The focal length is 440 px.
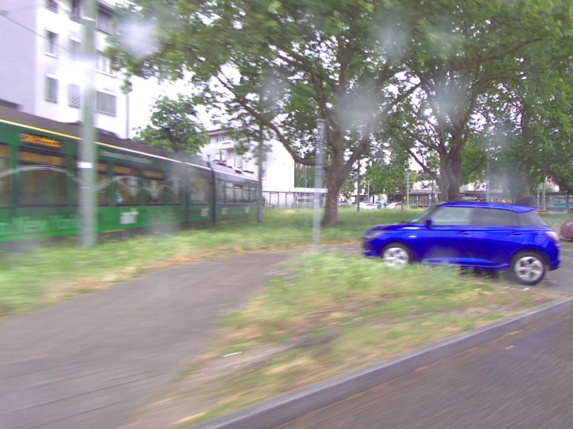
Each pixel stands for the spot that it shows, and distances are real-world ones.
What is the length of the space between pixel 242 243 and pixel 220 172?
38.0 ft

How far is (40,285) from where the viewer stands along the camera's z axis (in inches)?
244

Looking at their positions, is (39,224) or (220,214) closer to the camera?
(39,224)

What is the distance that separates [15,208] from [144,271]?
137 inches

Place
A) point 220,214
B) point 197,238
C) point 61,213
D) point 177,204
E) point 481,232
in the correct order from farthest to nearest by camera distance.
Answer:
point 220,214 → point 177,204 → point 197,238 → point 61,213 → point 481,232

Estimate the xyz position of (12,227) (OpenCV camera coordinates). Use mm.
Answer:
(-5617, 254, 9227)

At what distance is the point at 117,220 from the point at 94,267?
5940 mm

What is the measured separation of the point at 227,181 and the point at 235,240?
12767 millimetres

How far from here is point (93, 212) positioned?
32.9 feet

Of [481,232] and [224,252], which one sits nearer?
[481,232]

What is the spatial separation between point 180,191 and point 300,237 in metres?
7.02

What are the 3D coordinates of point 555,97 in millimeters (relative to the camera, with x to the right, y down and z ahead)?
(15815, -6621, 24937)

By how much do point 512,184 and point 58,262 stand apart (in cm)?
4026

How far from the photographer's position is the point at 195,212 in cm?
1920

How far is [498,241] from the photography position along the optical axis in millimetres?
8164

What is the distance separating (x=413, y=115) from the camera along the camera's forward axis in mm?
31759

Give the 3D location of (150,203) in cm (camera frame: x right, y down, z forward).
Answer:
(-459, -38, 1496)

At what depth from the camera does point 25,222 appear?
9569mm

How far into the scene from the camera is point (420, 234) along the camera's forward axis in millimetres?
8663

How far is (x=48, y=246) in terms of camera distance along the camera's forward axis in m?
9.01

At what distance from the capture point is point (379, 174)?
37.7 m

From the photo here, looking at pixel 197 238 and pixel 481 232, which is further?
pixel 197 238

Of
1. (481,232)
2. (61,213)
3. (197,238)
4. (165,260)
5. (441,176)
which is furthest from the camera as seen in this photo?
(441,176)
